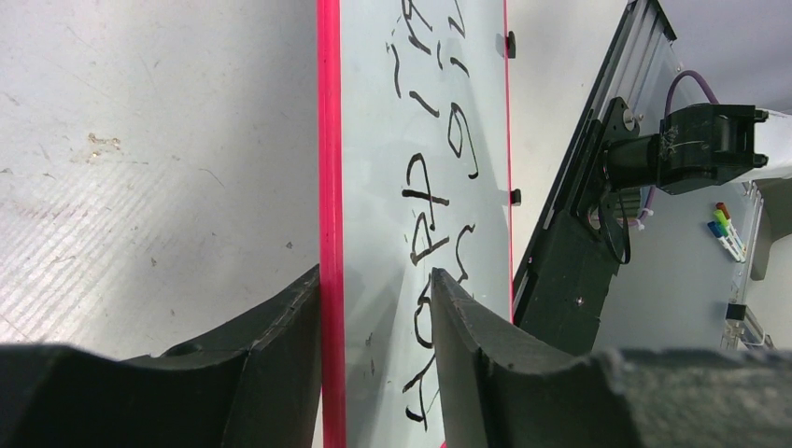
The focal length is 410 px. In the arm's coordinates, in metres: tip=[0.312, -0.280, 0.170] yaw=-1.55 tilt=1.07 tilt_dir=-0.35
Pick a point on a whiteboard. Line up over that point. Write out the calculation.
Whiteboard: pixel (421, 198)
Going straight down, the gripper lands at: (379, 274)
Offset right in the picture ~ 0.027 m
Offset up in the picture ~ 0.032 m
Picture right, in the arm's axes = (cos(yaw), sin(yaw)) = (cos(-1.55), sin(-1.55)) = (0.021, -1.000)
Picture up, in the arm's axes = (-sin(yaw), cos(yaw)) = (1.000, 0.021)
Move = offset right * picture right + offset up * picture up = 0.027 * (0.021, -1.000) + 0.032 * (1.000, 0.021) = (0.033, -0.026) m
New position = tip + move = (0.312, -0.280) + (0.033, -0.026) = (0.345, -0.306) m
Length of the move = sqrt(0.033**2 + (-0.026)**2) = 0.042 m
Lined up before moving (within 0.02 m)? 0.042 >= 0.02, so no
